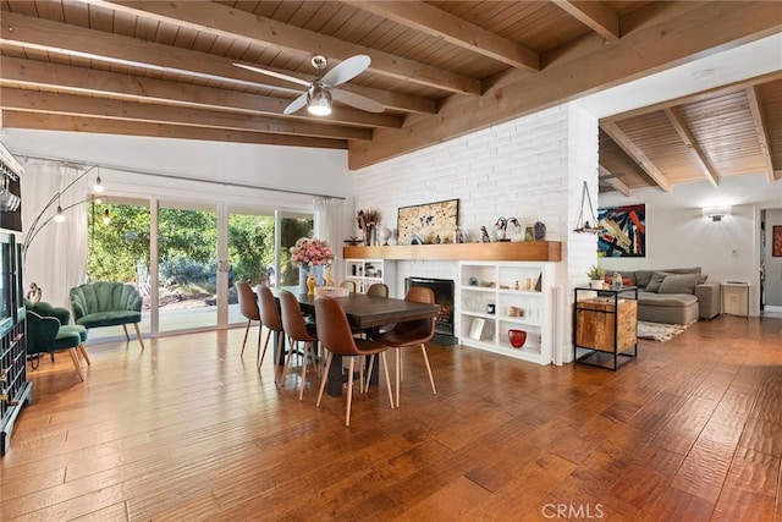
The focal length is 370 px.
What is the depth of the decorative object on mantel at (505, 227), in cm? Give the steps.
Edge pixels: (493, 227), (521, 227)
Real size ≈ 32.1 cm
Apparent size = 521 - 493 = 28 px
Distance from the camera = focal length × real size / apparent size = 370 × 32.1 / 28 = 424.2 cm
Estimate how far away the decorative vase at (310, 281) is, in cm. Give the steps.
Edge pixels: (311, 270), (311, 296)
Real size ≈ 26.8 cm
Apparent size = 296 - 270 = 26 px
Distance from the camera = focal length × real size / apparent size = 370 × 26.8 / 26 = 381.4 cm
